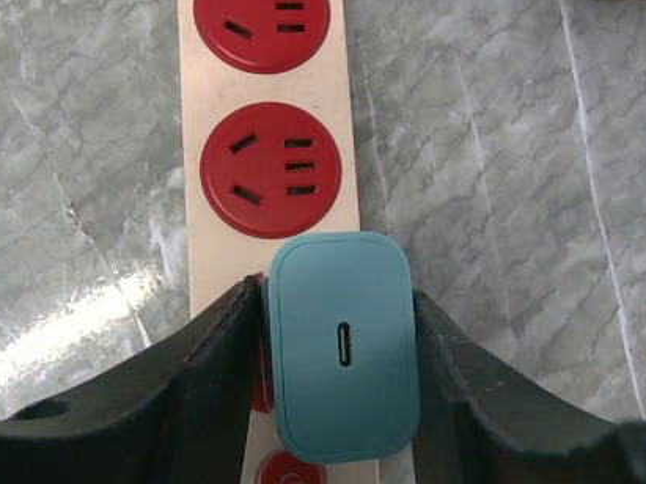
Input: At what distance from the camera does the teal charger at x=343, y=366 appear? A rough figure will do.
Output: About 13 cm from the camera.
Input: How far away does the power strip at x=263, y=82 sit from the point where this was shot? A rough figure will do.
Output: 17 cm.
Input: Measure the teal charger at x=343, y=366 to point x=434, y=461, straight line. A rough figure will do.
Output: Estimated: 4 cm.
